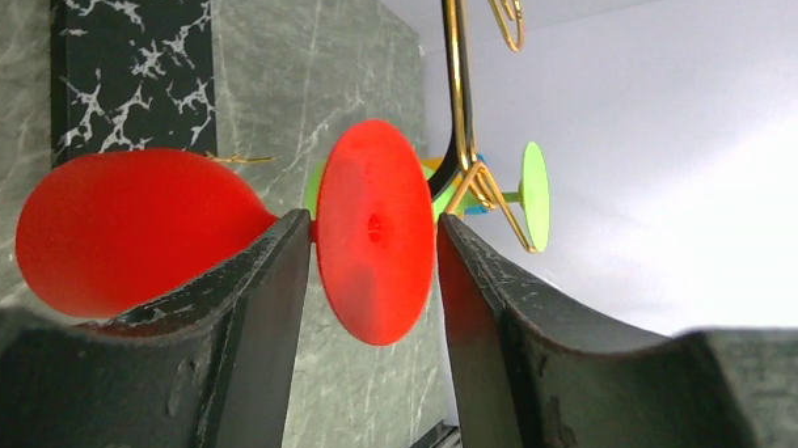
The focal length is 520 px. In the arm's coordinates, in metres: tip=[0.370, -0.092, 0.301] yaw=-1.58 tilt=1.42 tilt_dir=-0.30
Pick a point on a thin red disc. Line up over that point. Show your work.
Thin red disc: at (374, 203)
Going straight down, the gripper lands at: (160, 248)
Offset right in the image ≈ 0.018 m
Offset up in the image ≈ 0.011 m
Image right, in the arm's axes = (cos(yaw), sin(yaw)) = (cos(-1.58), sin(-1.58)) = (-0.009, -1.000)
Image up, in the arm's axes = (-sin(yaw), cos(yaw)) = (1.000, -0.009)
Move = offset right × image right + offset up × image up = 0.018 × (-0.009, -1.000) + 0.011 × (1.000, -0.009) = (0.011, -0.018) m
Target = tip + move = (0.370, -0.092) + (0.011, -0.018) = (0.381, -0.110) m
Distance to move = √(0.011² + (-0.018)²) = 0.021 m
Already lined up (within 0.02 m)? 0.021 ≥ 0.02, so no
